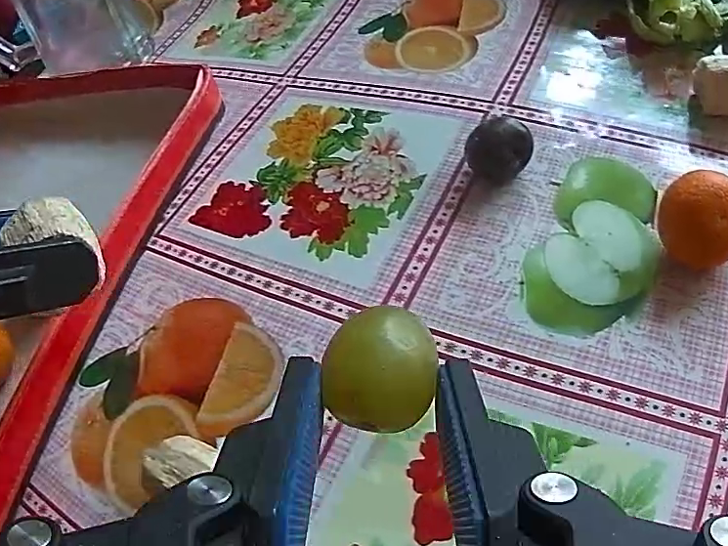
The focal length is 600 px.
width (the dark round fruit near (496, 145)): 1.0 in
which farther the large orange near (703, 211) or the green fruit near (377, 365): the large orange
distance from the green fruit near (377, 365) to the large orange near (703, 211): 5.2 in
